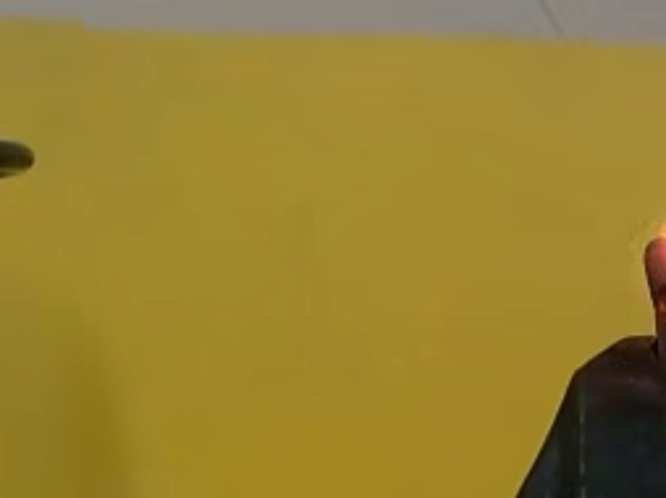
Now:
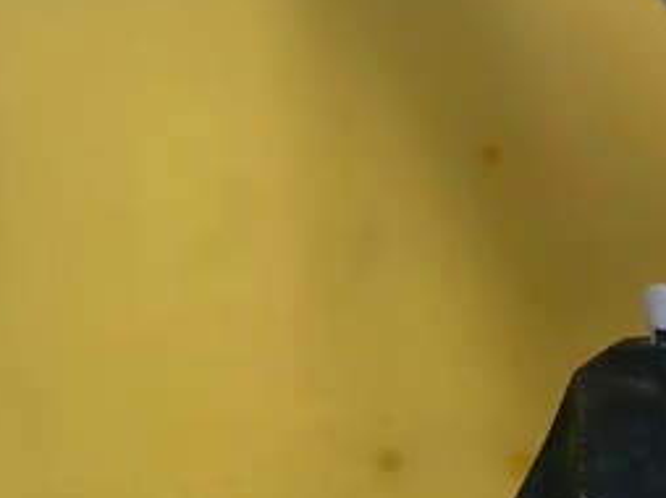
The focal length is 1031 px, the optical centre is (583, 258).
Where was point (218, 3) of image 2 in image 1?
out of view
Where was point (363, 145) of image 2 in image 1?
out of view
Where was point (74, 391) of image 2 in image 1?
out of view
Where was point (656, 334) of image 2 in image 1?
on the gripper
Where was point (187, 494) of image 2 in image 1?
out of view
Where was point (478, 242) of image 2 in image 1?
out of view
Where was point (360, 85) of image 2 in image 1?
out of view
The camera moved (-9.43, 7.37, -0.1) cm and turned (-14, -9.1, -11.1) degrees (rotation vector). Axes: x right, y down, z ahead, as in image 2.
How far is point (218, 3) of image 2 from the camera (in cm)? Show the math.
In image 1: out of view, so can't triangulate
Estimated depth: about 18.9 cm
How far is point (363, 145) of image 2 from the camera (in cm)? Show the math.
In image 1: out of view, so can't triangulate
Estimated depth: about 18.4 cm
